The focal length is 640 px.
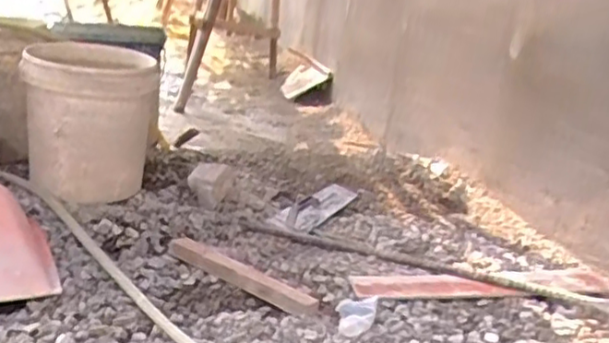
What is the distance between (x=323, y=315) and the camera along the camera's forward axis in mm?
1267

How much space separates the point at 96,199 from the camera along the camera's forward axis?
5.181ft

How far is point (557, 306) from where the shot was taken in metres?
1.343

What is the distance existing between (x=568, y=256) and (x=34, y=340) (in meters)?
1.264

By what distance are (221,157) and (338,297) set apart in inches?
36.64

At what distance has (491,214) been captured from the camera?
200.1 centimetres

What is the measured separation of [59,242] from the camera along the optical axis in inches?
53.57

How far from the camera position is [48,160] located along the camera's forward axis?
153.6cm

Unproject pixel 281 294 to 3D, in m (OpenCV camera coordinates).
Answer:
(-0.046, 0.252, 1.309)

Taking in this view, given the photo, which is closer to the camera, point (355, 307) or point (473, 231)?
point (355, 307)

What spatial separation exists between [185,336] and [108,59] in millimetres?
927

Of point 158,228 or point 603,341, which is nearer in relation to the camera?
point 603,341

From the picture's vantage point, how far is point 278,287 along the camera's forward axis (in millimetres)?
1338

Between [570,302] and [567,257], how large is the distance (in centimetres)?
31.2

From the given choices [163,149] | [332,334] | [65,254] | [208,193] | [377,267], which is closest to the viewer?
[332,334]

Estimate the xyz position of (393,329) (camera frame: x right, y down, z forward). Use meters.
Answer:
(0.167, 0.297, 1.198)

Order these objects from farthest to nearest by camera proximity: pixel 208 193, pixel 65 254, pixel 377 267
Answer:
pixel 208 193 → pixel 377 267 → pixel 65 254

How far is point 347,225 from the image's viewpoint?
172.9cm

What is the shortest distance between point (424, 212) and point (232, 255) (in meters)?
0.680

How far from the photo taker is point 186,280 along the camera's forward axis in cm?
133.1

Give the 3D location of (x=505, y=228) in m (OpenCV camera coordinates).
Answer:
(0.595, 0.168, 1.895)

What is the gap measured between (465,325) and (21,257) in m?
0.866

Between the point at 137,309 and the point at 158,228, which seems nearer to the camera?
the point at 137,309
